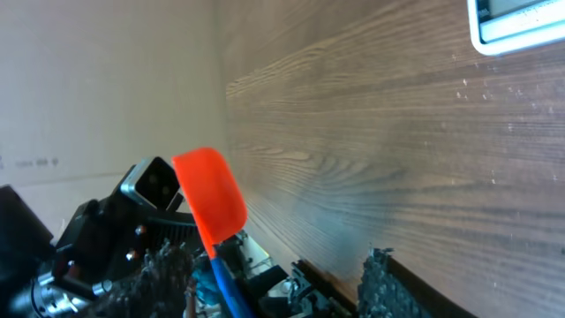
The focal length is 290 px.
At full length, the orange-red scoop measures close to six centimetres.
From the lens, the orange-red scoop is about seventeen centimetres away.
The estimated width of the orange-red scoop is three centimetres.
